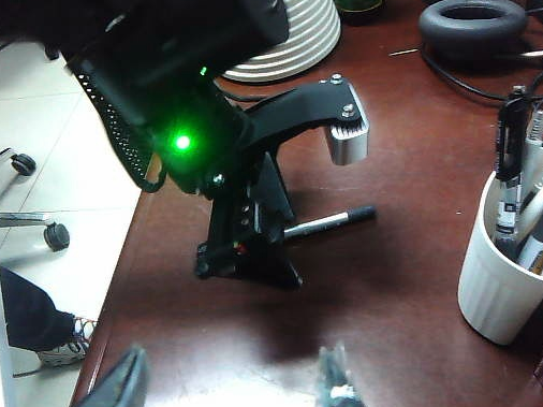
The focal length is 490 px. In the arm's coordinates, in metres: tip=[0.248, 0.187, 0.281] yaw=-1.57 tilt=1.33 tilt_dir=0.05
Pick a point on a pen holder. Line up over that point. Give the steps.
Pen holder: at (510, 269)
Where the gripper would land: below the image
Gap right in the image ≈ 0.102 m
Gap up in the image ≈ 0.102 m
Image right, in the arm's axes = (cos(yaw), sin(yaw)) = (cos(-1.57), sin(-1.57)) = (0.001, -1.000)
Image up, in the arm's axes = (-sin(yaw), cos(yaw)) = (1.000, 0.001)
Move = gap right × image right + gap up × image up = 0.102 × (0.001, -1.000) + 0.102 × (1.000, 0.001) = (0.102, -0.102) m
Goal = tip + move = (0.248, 0.187) + (0.102, -0.102) = (0.350, 0.085) m
Length of the move = √(0.102² + (-0.102)²) = 0.144 m
Lined up before moving (within 0.02 m)? 0.144 ≥ 0.02, so no
